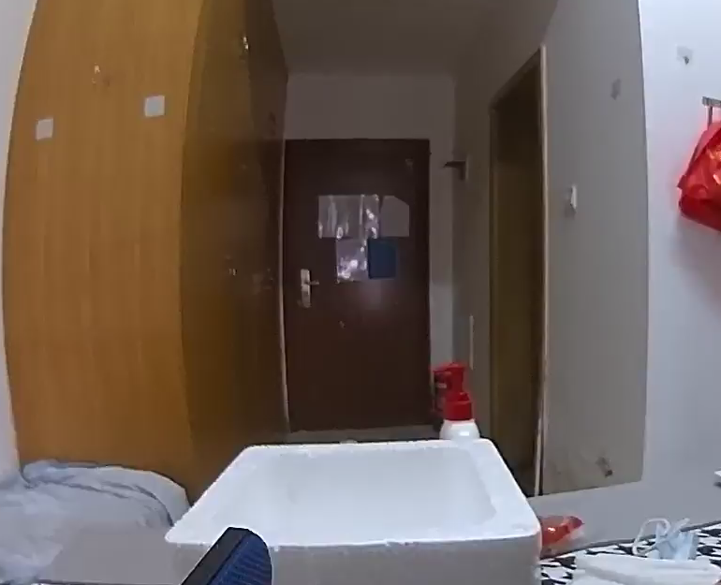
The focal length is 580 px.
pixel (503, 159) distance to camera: 295 centimeters
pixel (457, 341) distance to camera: 392 centimeters
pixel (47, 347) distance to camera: 149 centimeters
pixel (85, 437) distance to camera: 150 centimeters
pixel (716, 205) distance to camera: 136 centimeters
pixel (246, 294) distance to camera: 267 centimeters
